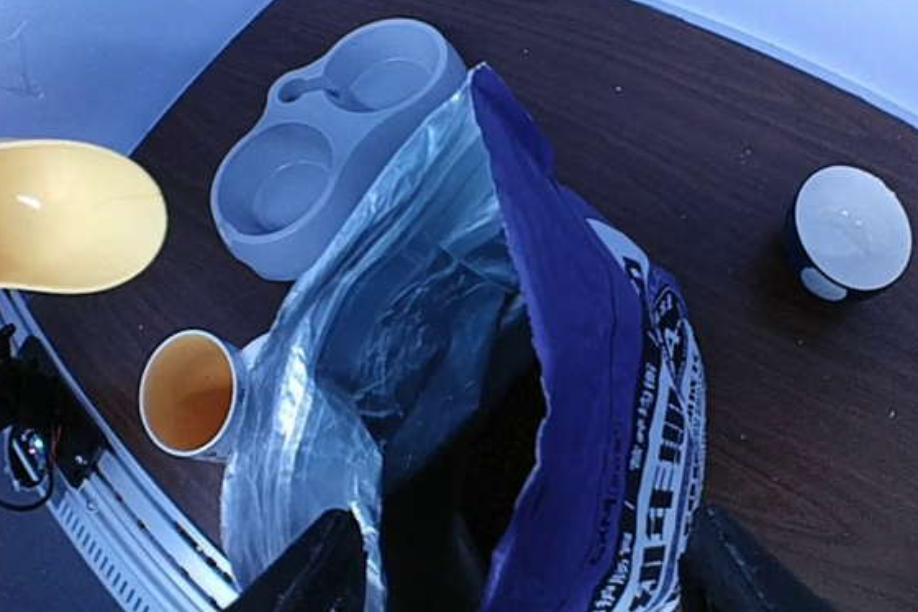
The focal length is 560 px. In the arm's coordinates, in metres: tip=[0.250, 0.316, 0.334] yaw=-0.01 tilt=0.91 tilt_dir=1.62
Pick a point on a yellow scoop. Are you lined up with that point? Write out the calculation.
Yellow scoop: at (72, 215)
Spot straight below the gripper: (526, 536)
Error right in the image ≈ -0.168 m
Error up in the image ≈ 0.092 m
Image right, in the arm's axes = (cos(yaw), sin(yaw)) = (cos(-0.01), sin(-0.01)) = (1.000, -0.010)
Image up, in the arm's axes = (-sin(yaw), cos(yaw)) = (0.010, 1.000)
Move = error right * image right + error up * image up = -0.168 * (1.000, -0.010) + 0.092 * (0.010, 1.000) = (-0.167, 0.094) m
Target = tip + move = (0.250, 0.316) + (-0.167, 0.094) = (0.083, 0.410) m
Distance to move = sqrt((-0.167)^2 + 0.094^2) = 0.192 m
Lined up (within 0.02 m)? 0.192 >= 0.02, so no
